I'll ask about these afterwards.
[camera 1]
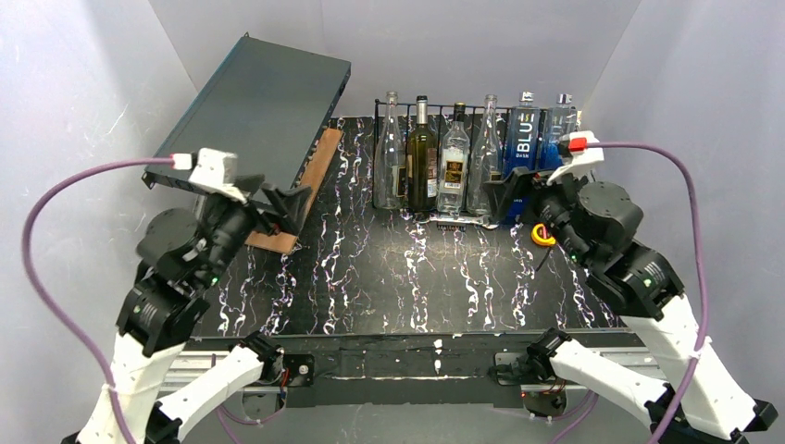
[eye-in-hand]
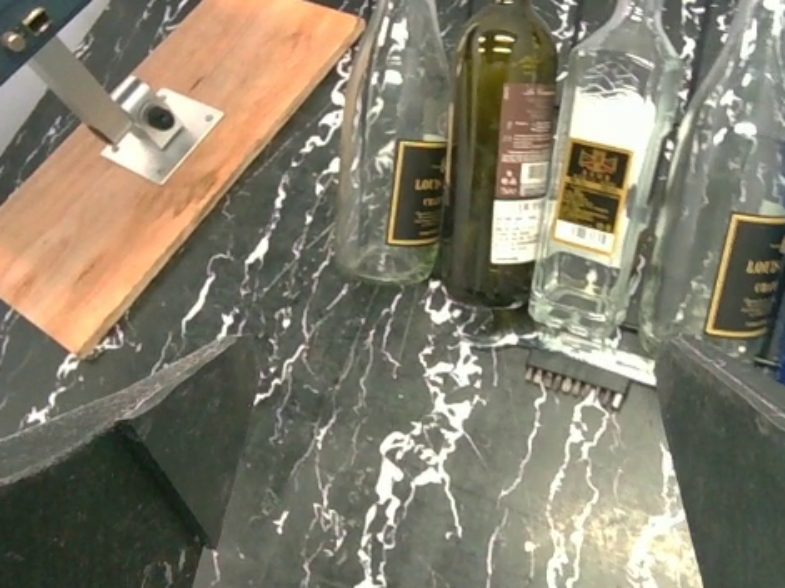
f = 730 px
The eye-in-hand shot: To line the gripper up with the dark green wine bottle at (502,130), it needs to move 3.1cm right.
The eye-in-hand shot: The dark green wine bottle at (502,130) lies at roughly 48.9cm from the camera.
